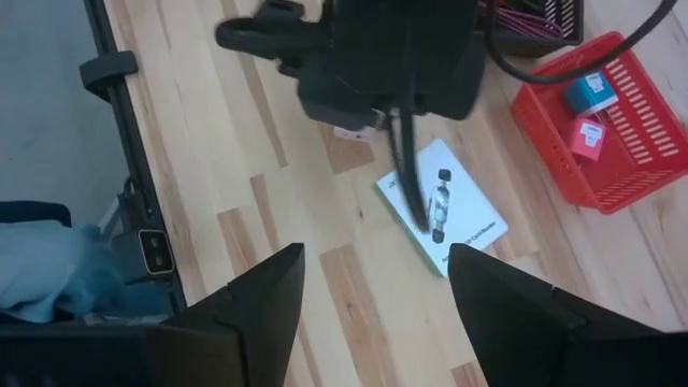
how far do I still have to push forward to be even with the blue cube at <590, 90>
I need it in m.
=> 0.278
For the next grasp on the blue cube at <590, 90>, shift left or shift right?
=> right
